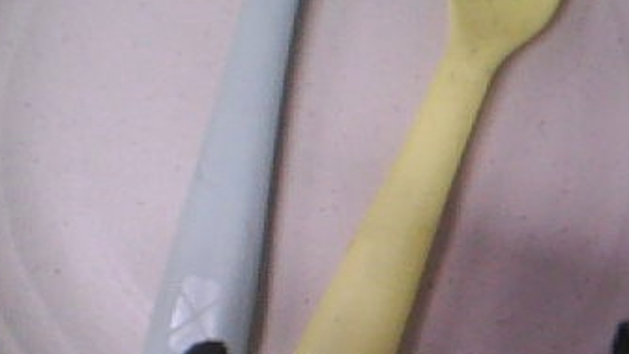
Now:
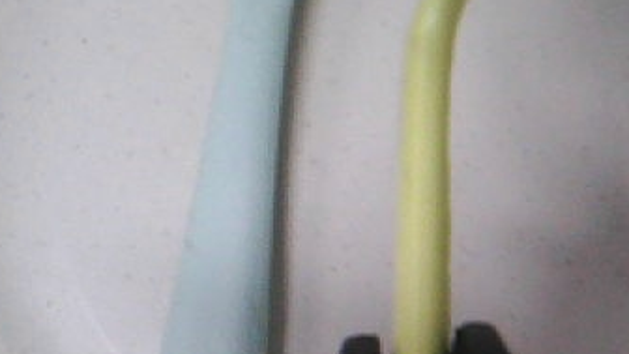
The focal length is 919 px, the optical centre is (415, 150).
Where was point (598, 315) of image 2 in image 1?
[543, 264]
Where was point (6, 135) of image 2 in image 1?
[40, 74]
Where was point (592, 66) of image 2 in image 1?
[552, 55]
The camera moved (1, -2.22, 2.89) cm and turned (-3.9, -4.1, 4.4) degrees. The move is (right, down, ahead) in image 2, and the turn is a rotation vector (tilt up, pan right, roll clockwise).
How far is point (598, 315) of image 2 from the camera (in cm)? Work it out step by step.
Same point in image 1: (543, 264)
Lens distortion: small
Corrected for the turn = (543, 264) rotated by (3.9, 4.1, -4.4) degrees = (616, 189)
Parallax in y = 189 - 315 = -126 px
Pixels from centre = 189 - 150 = 39 px
Depth = (focal length · move down - pixels from centre · move ahead) / parallax = (919 · (-2.22) - 39 · 2.89) / (-126) = (-2040.18 - 112.71) / (-126) = -2152.89 / (-126) = 17.1 cm
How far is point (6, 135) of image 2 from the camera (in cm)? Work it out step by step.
Same point in image 1: (40, 74)
Lens distortion: small
Corrected for the turn = (40, 74) rotated by (3.9, 4.1, -4.4) degrees = (105, 39)
Parallax in x = 105 - 6 = 99 px
Pixels from centre = 105 - 415 = -310 px
Depth = (focal length · move right - pixels from centre · move ahead) / parallax = (919 · 1 - (-310) · 2.89) / 99 = (919 - (-895.9)) / 99 = 1814.9 / 99 = 18.3 cm
